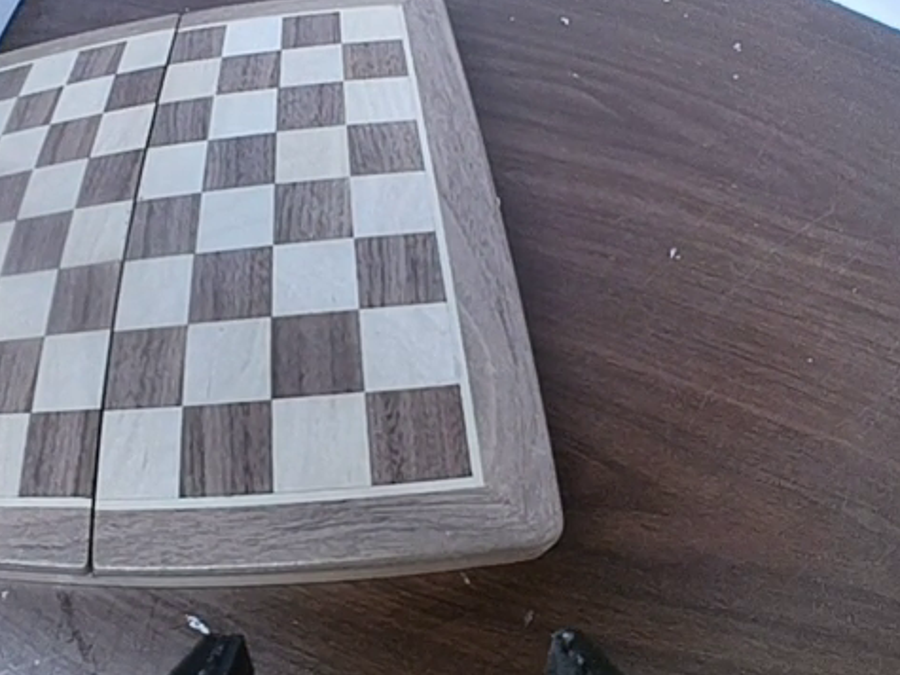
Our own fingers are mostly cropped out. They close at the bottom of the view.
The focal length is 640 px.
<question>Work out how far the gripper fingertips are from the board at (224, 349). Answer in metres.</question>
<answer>0.137</answer>
